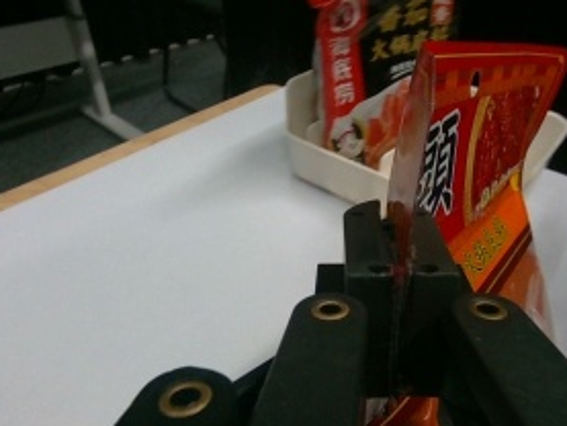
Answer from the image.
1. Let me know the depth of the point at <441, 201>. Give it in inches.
About 5.1 in from the camera.
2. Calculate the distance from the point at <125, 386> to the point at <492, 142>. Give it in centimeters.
roughly 25.0 cm
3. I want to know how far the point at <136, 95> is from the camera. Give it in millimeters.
Around 2054 mm.
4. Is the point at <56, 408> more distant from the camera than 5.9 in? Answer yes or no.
Yes
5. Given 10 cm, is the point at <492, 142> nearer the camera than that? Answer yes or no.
No
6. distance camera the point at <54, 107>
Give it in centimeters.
197.1 cm.
